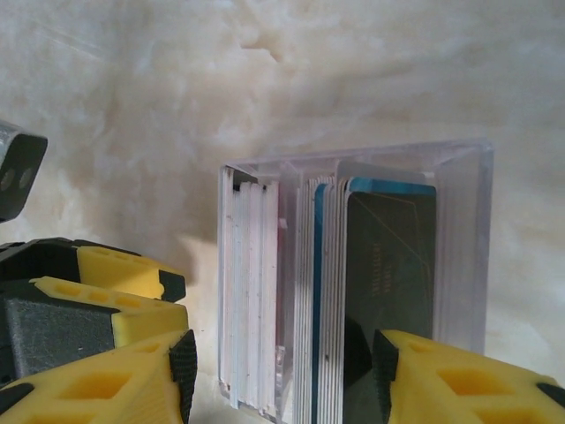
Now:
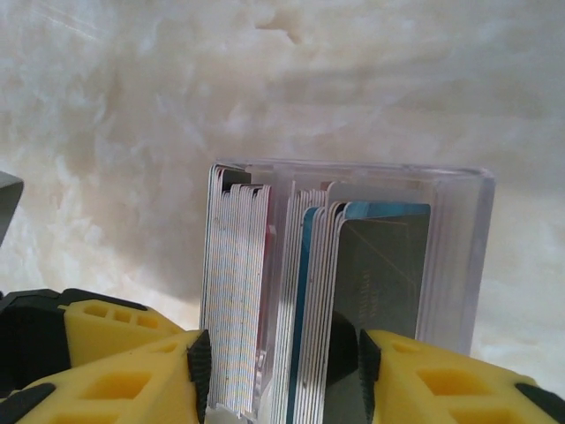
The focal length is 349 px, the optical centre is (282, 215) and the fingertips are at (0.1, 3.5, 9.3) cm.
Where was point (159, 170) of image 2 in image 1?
[154, 181]
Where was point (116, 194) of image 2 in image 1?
[114, 205]
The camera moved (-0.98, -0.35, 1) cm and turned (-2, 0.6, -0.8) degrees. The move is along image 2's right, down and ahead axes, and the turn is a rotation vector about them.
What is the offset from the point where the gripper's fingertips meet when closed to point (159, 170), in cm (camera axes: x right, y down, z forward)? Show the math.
In image 1: (154, 181)
Lens distortion: small
With the camera's turn undone = (154, 181) rotated by (2, -0.6, 0.8) degrees = (150, 167)
Disparity in x = 150 − 159 = -9 px, too small to triangulate
Depth ≈ 22.0 cm
Right of the camera = (x − centre x) × depth ÷ focal length = (159 − 282) × 22.0 ÷ 349 = -7.8 cm
Down from the camera = (y − centre y) × depth ÷ focal length = (170 − 215) × 22.0 ÷ 349 = -2.8 cm
Offset = (right, down, depth) − fingertips = (-7.8, -2.8, 22.0) − (0.1, 3.5, 9.3) = (-7.9, -6.3, 12.7) cm
Would the fingertips close on that exact spot? no
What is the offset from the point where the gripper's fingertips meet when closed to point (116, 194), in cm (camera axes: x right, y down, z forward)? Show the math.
In image 1: (114, 205)
Lens distortion: small
With the camera's turn undone = (114, 205) rotated by (2, -0.6, 0.8) degrees = (109, 190)
Disparity in x = 109 − 116 = -7 px, too small to triangulate
Depth ≈ 24.1 cm
Right of the camera = (x − centre x) × depth ÷ focal length = (116 − 282) × 24.1 ÷ 349 = -11.5 cm
Down from the camera = (y − centre y) × depth ÷ focal length = (194 − 215) × 24.1 ÷ 349 = -1.5 cm
Offset = (right, down, depth) − fingertips = (-11.5, -1.5, 24.1) − (0.1, 3.5, 9.3) = (-11.6, -5.0, 14.8) cm
Would the fingertips close on that exact spot? no
